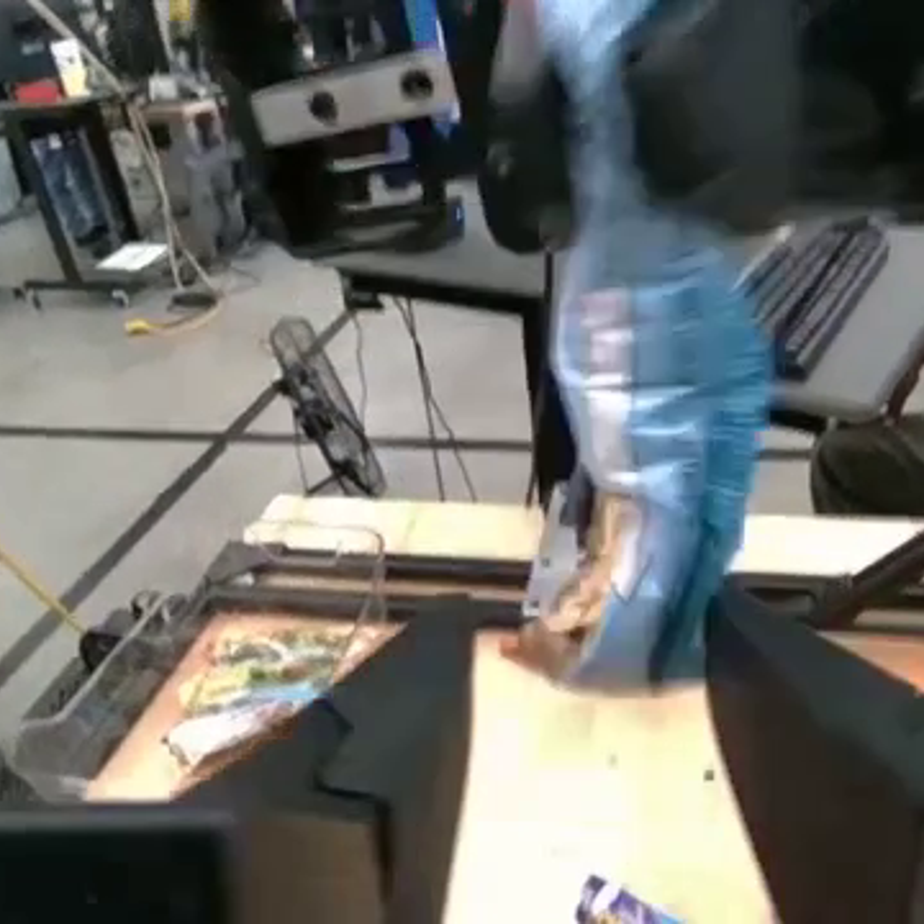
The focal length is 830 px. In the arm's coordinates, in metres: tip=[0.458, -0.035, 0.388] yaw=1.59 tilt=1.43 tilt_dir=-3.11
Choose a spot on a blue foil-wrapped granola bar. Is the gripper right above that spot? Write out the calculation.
Blue foil-wrapped granola bar: pixel (660, 422)
Where the gripper would land: (581, 614)
Gap right in the image ~ 0.010 m
Gap up in the image ~ 0.001 m
Image right, in the arm's axes = (cos(yaw), sin(yaw)) = (cos(1.59), sin(1.59)) = (-0.019, 1.000)
Image up, in the arm's axes = (-sin(yaw), cos(yaw)) = (-1.000, -0.019)
Move = gap right * image right + gap up * image up = 0.010 * (-0.019, 1.000) + 0.001 * (-1.000, -0.019) = (-0.001, 0.010) m
Goal = tip + move = (0.458, -0.035) + (-0.001, 0.010) = (0.457, -0.025) m
Length of the move = sqrt((-0.001)**2 + 0.010**2) = 0.010 m
Lined up (within 0.02 m)? 0.010 < 0.02, so yes
